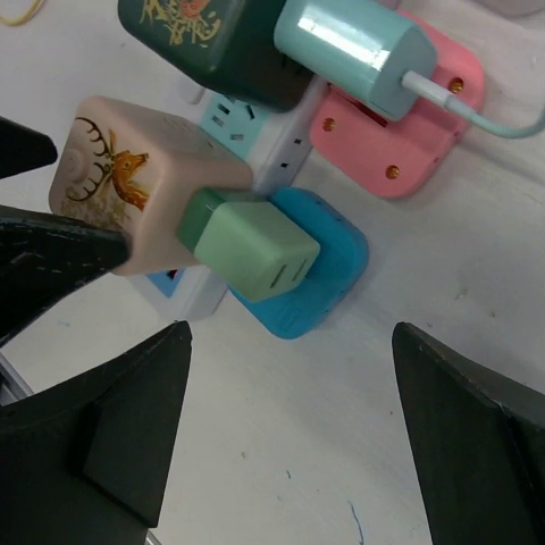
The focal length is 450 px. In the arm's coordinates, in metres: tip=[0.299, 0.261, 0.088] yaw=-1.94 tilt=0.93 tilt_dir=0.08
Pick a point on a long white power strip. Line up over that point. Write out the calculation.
Long white power strip: pixel (189, 294)
Where the gripper would land: (373, 307)
Gap right in the image ≈ -0.095 m
Gap up in the image ≈ 0.004 m
Image right, in the arm's axes = (cos(yaw), sin(yaw)) = (cos(-1.94), sin(-1.94)) = (-0.361, -0.933)
Image up, in the arm's axes = (-sin(yaw), cos(yaw)) = (0.933, -0.361)
Move = gap right × image right + gap up × image up = -0.095 × (-0.361, -0.933) + 0.004 × (0.933, -0.361) = (0.038, 0.087) m
Target = tip + move = (0.299, 0.261) + (0.038, 0.087) = (0.337, 0.348) m
Distance to move = √(0.038² + 0.087²) = 0.095 m
Already lined up (within 0.02 m)? 0.095 ≥ 0.02, so no
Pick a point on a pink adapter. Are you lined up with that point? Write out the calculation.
Pink adapter: pixel (391, 158)
Where the gripper would land: (373, 307)
Gap right in the image ≈ 0.015 m
Gap up in the image ≈ 0.066 m
Image right, in the arm's axes = (cos(yaw), sin(yaw)) = (cos(-1.94), sin(-1.94)) = (-0.361, -0.933)
Image up, in the arm's axes = (-sin(yaw), cos(yaw)) = (0.933, -0.361)
Move = gap right × image right + gap up × image up = 0.015 × (-0.361, -0.933) + 0.066 × (0.933, -0.361) = (0.056, -0.038) m
Target = tip + move = (0.299, 0.261) + (0.056, -0.038) = (0.355, 0.223) m
Distance to move = √(0.056² + (-0.038)²) = 0.068 m
Lined up (within 0.02 m)? 0.068 ≥ 0.02, so no
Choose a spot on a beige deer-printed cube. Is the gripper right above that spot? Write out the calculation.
Beige deer-printed cube: pixel (135, 161)
Where the gripper would land: (373, 307)
Gap right in the image ≈ -0.059 m
Gap up in the image ≈ 0.061 m
Image right, in the arm's axes = (cos(yaw), sin(yaw)) = (cos(-1.94), sin(-1.94)) = (-0.361, -0.933)
Image up, in the arm's axes = (-sin(yaw), cos(yaw)) = (0.933, -0.361)
Move = gap right × image right + gap up × image up = -0.059 × (-0.361, -0.933) + 0.061 × (0.933, -0.361) = (0.078, 0.033) m
Target = tip + move = (0.299, 0.261) + (0.078, 0.033) = (0.377, 0.294) m
Distance to move = √(0.078² + 0.033²) = 0.085 m
Lined up (within 0.02 m)? 0.085 ≥ 0.02, so no
